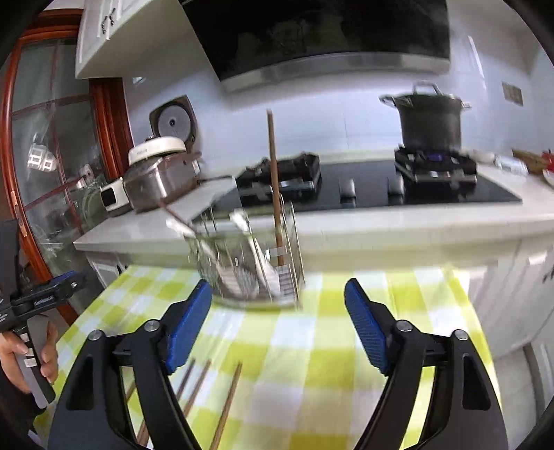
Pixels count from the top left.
quick q: the spot at (320, 191) under 0.7 m from the cam? Yes or no? Yes
Which is farther away in this picture, the spot at (263, 381) or the spot at (364, 302)? The spot at (263, 381)
Determine whether the spot at (147, 313) is positioned at a distance of less than 0.54 m from the camera. Yes or no? Yes
Kindly provide the distance between the spot at (263, 381) and the spot at (147, 313). 0.284 m
If I'm looking through this camera, how far away is the spot at (346, 207)? 0.376 m
Is the camera more than 0.38 m away from the spot at (283, 336)? Yes or no? No
